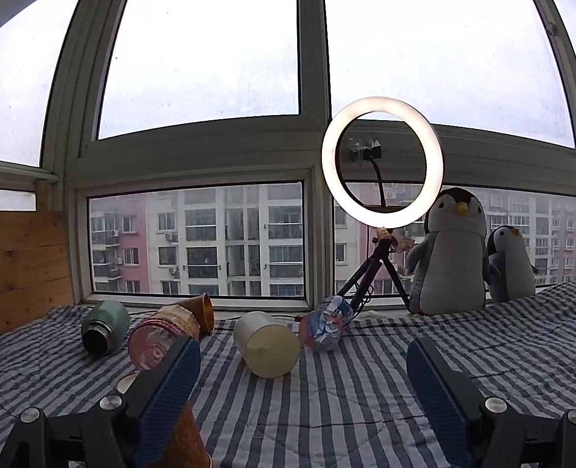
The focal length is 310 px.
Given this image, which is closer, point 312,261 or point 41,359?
point 41,359

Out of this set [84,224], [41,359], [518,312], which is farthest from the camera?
[84,224]

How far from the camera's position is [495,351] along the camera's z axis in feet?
1.224

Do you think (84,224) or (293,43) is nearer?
(293,43)

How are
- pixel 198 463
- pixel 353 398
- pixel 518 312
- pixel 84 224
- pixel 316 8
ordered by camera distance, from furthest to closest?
pixel 84 224, pixel 316 8, pixel 518 312, pixel 353 398, pixel 198 463

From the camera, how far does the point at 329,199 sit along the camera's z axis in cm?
69.4

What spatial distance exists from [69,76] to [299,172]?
0.772 metres

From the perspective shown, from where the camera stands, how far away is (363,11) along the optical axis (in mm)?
703

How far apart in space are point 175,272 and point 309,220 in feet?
1.235

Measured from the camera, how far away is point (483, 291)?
58.5 centimetres

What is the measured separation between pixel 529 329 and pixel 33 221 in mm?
1107

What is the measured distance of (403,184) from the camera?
0.677 metres

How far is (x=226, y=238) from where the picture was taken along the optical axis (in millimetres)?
773

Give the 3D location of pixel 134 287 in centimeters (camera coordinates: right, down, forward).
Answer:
(-43.3, 14.2, 79.5)

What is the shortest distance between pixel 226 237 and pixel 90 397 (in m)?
0.532

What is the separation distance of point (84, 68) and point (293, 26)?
24.86 inches

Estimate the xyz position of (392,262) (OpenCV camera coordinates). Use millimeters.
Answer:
(223, 59, 643)

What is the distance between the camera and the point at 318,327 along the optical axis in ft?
1.488

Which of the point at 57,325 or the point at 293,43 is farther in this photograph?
the point at 293,43

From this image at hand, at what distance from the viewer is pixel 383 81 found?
0.712 m

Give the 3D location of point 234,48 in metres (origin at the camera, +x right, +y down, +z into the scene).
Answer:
(-0.143, -0.485, 0.710)

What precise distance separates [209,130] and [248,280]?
37.9cm

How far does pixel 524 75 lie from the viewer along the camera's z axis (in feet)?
2.243
